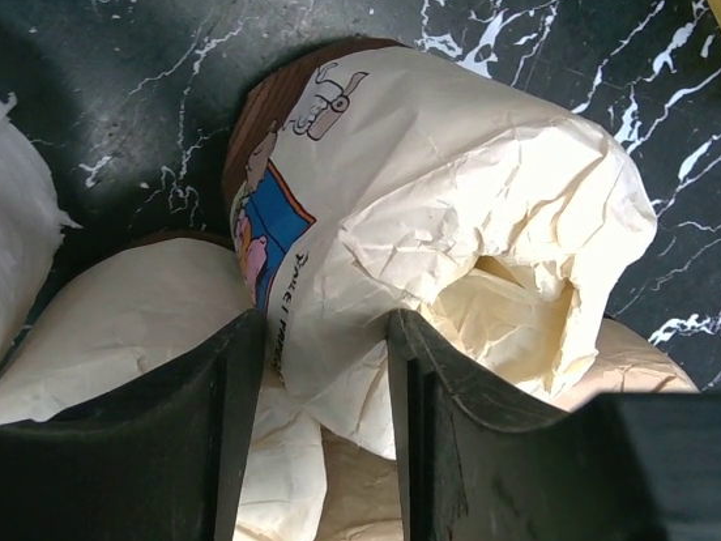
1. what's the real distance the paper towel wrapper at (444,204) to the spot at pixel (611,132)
Looks like 20.5cm.
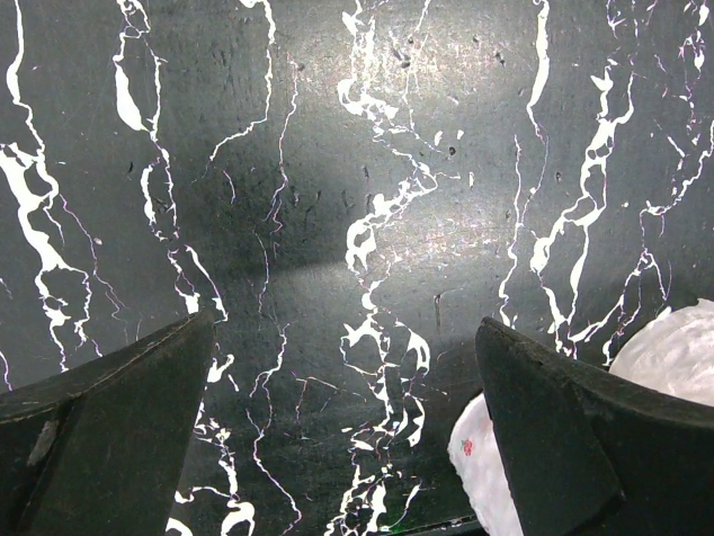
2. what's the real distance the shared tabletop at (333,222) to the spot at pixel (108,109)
Looks like 11.4cm.
